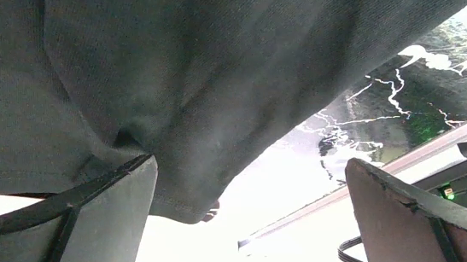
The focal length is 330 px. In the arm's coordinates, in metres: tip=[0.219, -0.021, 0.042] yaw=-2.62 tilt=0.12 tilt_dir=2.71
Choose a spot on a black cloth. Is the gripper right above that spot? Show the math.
Black cloth: pixel (183, 37)
Going straight down, the gripper lands at: (248, 115)
Gap right in the picture ~ -0.024 m
Gap up in the picture ~ 0.048 m
Picture right, in the arm's axes = (cos(yaw), sin(yaw)) = (cos(-2.62), sin(-2.62)) = (-0.867, -0.498)
Picture up, in the arm's axes = (-sin(yaw), cos(yaw)) = (0.498, -0.867)
Move = gap right * picture right + gap up * picture up = -0.024 * (-0.867, -0.498) + 0.048 * (0.498, -0.867) = (0.045, -0.030) m
Target = tip + move = (0.219, -0.021) + (0.045, -0.030) = (0.264, -0.051) m
Length of the move = sqrt(0.045**2 + (-0.030)**2) = 0.054 m
Lined up (within 0.02 m)? 0.054 >= 0.02, so no
